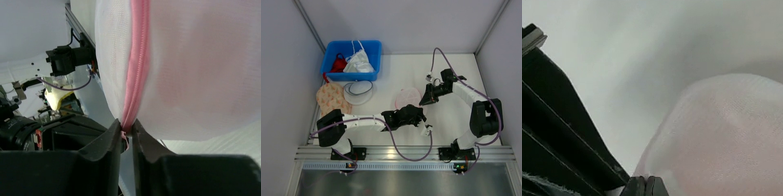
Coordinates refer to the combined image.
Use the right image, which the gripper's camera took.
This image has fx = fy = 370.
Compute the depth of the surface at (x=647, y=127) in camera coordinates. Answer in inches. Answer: 15.5 in
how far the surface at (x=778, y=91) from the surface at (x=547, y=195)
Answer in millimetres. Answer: 140 mm
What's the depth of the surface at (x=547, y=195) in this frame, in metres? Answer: 0.163 m
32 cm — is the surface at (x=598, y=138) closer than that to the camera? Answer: Yes
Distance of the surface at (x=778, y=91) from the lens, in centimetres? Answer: 21.8 cm
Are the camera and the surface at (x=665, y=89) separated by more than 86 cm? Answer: No
